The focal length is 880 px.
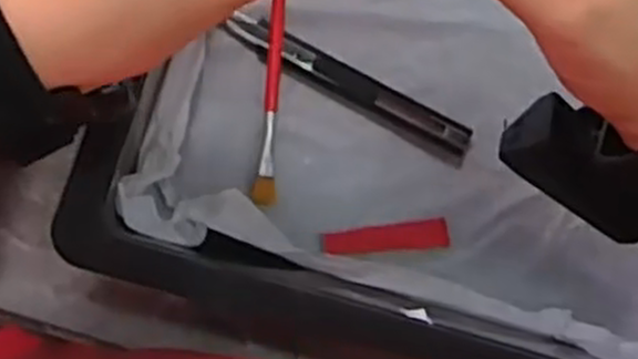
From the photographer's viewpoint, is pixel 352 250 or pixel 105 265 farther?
pixel 352 250

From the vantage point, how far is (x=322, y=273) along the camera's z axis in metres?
0.40

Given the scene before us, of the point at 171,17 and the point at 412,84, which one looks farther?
the point at 412,84

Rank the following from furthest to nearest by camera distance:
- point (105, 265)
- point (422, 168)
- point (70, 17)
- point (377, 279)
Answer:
point (422, 168) > point (377, 279) > point (105, 265) > point (70, 17)

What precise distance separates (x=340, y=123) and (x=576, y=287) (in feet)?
0.49

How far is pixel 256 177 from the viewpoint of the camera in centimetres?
42.5

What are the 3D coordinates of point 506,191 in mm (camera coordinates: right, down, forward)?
(95, 6, 443)

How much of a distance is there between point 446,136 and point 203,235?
137mm

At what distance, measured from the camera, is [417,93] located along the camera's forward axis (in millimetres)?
439

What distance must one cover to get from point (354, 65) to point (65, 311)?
18.5 cm

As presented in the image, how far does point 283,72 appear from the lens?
0.43 m

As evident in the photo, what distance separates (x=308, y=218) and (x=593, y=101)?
7.45 inches

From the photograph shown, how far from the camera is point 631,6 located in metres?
0.26

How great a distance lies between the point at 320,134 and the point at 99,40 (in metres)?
0.21

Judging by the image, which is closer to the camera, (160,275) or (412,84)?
(160,275)

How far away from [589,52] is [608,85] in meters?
0.01

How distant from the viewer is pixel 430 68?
43.9cm

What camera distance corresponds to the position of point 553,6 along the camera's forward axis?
260mm

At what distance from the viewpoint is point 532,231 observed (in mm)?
445

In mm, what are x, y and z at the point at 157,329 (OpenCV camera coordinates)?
(-79, 74, 437)

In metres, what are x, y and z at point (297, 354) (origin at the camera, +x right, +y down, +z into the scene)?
(-0.011, 0.087, 0.444)

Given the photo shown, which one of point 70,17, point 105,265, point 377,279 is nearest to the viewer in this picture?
point 70,17

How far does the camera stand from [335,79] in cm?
43.8
